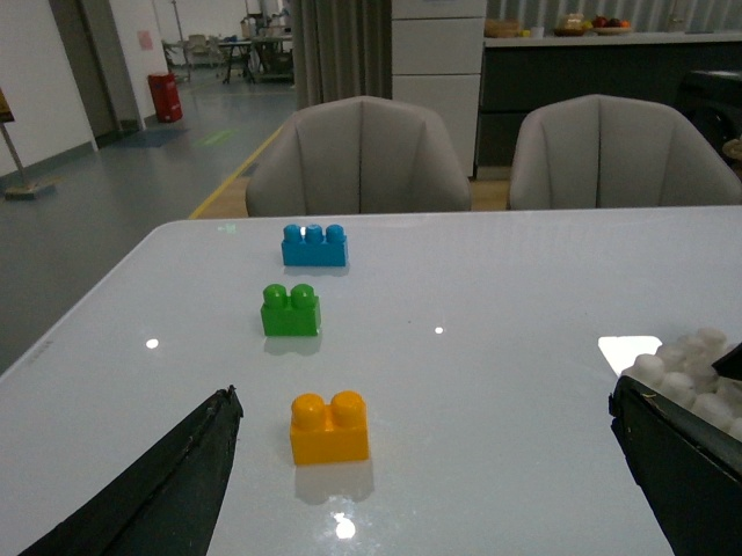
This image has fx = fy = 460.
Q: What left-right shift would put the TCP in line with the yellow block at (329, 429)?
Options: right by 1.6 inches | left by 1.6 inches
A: left by 1.6 inches
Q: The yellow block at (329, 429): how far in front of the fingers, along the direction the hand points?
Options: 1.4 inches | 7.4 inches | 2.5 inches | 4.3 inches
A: 7.4 inches
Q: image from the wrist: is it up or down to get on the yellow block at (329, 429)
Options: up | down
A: down
